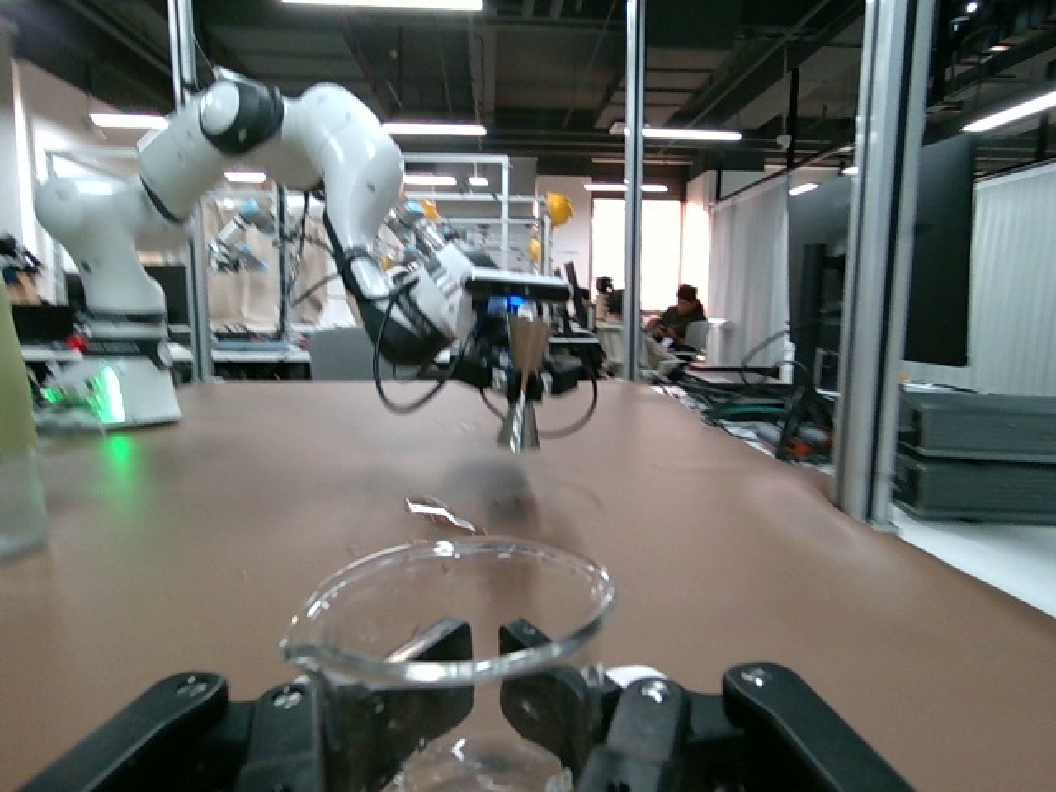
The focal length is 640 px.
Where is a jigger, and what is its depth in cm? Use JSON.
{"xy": [530, 334], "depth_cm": 57.5}
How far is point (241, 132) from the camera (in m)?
0.82
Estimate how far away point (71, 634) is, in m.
0.40
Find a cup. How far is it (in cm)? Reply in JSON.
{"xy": [489, 716], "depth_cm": 9.3}
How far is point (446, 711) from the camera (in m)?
0.09
